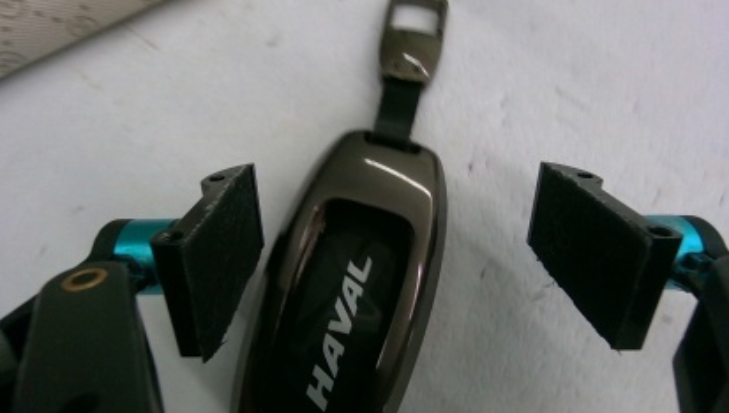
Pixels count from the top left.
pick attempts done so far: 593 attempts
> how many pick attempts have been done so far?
593 attempts
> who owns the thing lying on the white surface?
can't tell from the photo
> In this image, which is closer: the spot at pixel (636, 299) or the spot at pixel (482, 214)?
The spot at pixel (636, 299).
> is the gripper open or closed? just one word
open
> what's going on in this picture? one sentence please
a black two-jawed gripper is positioned around a dark haval key fob lying on a whitish surface, with part of a beige patterned object in the top left corner.
